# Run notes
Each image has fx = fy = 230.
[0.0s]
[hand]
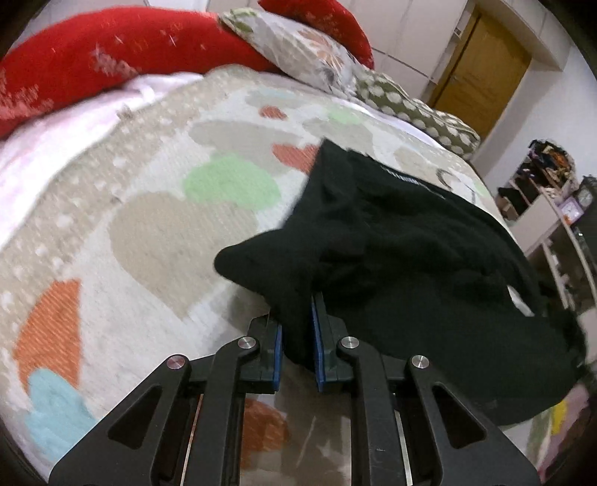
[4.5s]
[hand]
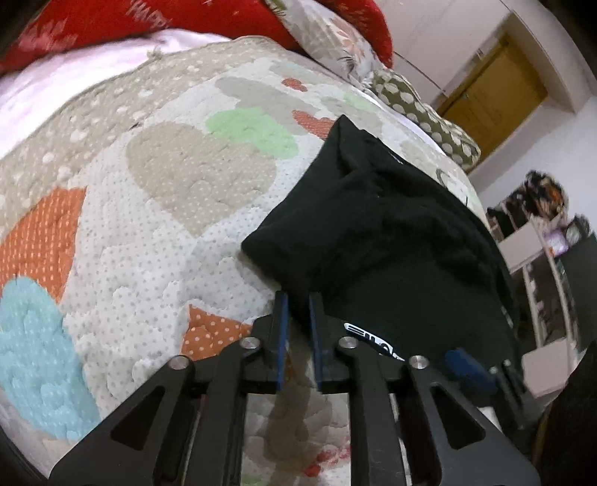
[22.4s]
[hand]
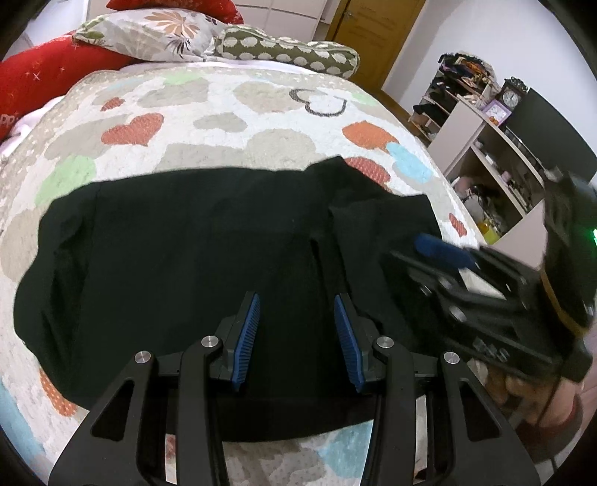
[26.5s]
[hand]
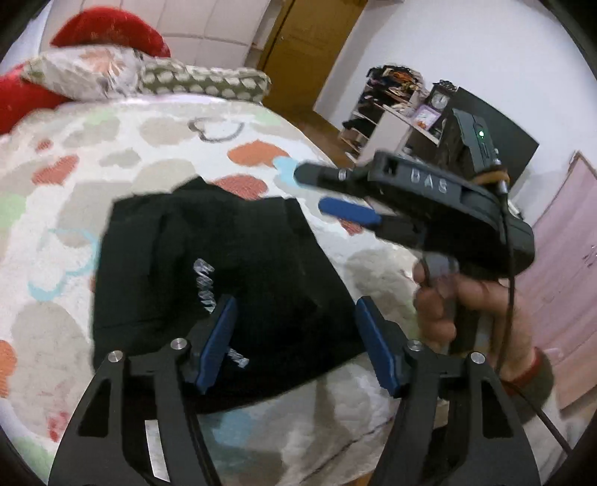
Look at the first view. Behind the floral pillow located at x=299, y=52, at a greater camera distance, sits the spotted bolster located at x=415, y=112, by 8 centimetres.
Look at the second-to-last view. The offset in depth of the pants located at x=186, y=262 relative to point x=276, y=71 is -32 centimetres.
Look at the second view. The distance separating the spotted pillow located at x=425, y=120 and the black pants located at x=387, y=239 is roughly 59 centimetres.
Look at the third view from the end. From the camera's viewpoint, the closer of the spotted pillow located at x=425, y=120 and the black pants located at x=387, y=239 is the black pants.
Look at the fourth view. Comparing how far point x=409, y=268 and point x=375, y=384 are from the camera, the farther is point x=409, y=268.
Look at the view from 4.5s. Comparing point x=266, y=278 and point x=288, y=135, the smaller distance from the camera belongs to point x=266, y=278.
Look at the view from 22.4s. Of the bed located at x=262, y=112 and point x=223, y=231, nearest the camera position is point x=223, y=231.
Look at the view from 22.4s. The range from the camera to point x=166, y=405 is 6 centimetres.
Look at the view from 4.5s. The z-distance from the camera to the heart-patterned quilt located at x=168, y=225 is 12 centimetres.
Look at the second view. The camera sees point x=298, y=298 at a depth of 12 centimetres.
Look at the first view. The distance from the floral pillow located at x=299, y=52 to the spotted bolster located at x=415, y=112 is 35 centimetres.
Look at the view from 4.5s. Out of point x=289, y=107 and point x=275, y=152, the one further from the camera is point x=289, y=107.
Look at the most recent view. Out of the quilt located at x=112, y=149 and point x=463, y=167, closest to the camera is point x=463, y=167.
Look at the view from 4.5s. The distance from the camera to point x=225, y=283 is 12 centimetres.
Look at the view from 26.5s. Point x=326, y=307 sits 19 centimetres from the camera.
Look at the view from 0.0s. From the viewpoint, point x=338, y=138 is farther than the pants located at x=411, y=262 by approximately 15 centimetres.
